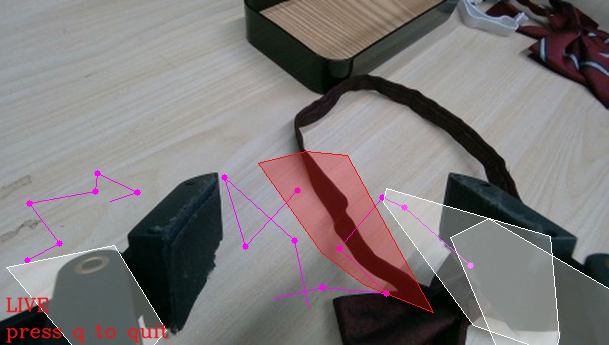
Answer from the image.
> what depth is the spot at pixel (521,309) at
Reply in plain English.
From the look of it, the spot at pixel (521,309) is 6.7 centimeters from the camera.
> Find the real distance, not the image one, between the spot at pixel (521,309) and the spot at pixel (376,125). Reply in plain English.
The segment joining the spot at pixel (521,309) and the spot at pixel (376,125) has a length of 15.9 centimeters.
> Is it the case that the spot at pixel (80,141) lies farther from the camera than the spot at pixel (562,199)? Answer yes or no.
no
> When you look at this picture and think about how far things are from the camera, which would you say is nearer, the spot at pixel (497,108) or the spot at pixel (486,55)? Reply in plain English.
Comparing the spot at pixel (497,108) with the spot at pixel (486,55), the nearer to the camera is the spot at pixel (497,108).
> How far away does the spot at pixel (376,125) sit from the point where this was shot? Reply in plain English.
In this image, the depth of the spot at pixel (376,125) is roughly 21.4 centimeters.
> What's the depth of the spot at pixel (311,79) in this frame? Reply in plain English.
Measured from the camera, the spot at pixel (311,79) is 21.6 centimeters away.
